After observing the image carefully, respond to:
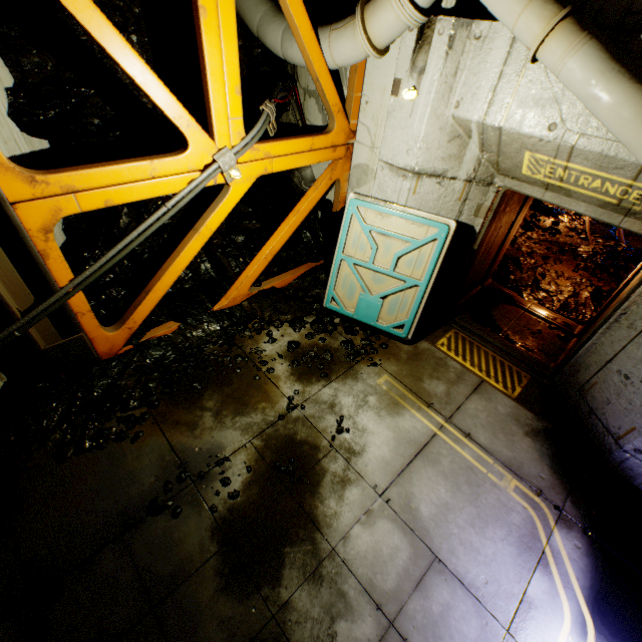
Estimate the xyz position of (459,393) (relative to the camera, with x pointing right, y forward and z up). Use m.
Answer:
(2.09, 4.82, -1.09)

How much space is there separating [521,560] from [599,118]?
4316mm

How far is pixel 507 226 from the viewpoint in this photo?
18.8ft

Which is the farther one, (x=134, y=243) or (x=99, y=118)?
(x=99, y=118)

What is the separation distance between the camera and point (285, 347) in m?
5.20

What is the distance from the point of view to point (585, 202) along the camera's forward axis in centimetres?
374

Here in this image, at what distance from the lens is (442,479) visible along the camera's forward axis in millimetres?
3865

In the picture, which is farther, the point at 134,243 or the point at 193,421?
the point at 193,421

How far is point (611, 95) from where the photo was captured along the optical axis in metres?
2.67

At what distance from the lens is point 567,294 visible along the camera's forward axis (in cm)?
668

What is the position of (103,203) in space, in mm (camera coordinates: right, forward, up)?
(-2322, 3432, 1260)

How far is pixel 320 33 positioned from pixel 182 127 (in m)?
2.28

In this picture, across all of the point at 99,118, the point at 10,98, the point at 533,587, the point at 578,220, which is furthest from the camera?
the point at 578,220

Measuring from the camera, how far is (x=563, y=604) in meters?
3.10

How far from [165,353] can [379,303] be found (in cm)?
339

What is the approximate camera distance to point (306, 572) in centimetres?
311

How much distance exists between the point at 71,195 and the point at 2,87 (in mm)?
1819

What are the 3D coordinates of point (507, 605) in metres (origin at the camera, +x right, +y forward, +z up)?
(1.77, 3.05, -2.71)

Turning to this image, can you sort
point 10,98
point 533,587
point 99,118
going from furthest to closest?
point 99,118
point 10,98
point 533,587

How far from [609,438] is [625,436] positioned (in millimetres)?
215

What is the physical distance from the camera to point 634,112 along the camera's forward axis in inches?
103

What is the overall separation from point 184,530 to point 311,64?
5710 mm

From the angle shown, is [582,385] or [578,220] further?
[578,220]
